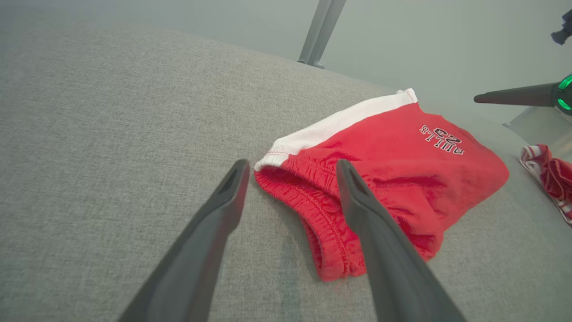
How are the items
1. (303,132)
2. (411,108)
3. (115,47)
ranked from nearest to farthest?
(303,132) → (115,47) → (411,108)

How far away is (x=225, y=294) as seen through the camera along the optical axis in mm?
125

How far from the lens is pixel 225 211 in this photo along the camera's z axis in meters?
0.08

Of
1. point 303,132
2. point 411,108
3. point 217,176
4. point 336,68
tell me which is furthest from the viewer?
point 336,68

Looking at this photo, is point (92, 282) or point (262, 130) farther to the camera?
point (262, 130)

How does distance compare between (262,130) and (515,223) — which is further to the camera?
(515,223)

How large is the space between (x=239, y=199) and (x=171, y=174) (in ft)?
0.32

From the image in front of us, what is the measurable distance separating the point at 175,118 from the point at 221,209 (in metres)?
0.15

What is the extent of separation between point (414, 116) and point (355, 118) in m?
0.12

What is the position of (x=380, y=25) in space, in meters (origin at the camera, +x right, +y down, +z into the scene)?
(0.263, -0.362, 0.613)

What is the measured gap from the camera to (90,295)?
4.17 inches

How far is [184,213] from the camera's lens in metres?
0.14

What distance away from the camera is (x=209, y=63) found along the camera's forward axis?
10.41 inches

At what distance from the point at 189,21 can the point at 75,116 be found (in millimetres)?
518

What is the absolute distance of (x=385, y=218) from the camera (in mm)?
72

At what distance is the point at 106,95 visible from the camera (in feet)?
0.61

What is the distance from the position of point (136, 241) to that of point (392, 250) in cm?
13.8

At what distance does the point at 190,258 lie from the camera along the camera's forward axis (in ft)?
0.20

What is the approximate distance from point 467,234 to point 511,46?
83.8cm

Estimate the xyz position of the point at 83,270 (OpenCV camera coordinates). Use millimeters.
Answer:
(-110, 64, 111)

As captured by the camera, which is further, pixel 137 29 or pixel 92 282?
pixel 137 29

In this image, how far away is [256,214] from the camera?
158 millimetres

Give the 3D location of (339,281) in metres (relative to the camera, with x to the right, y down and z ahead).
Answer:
(0.036, 0.088, 0.147)
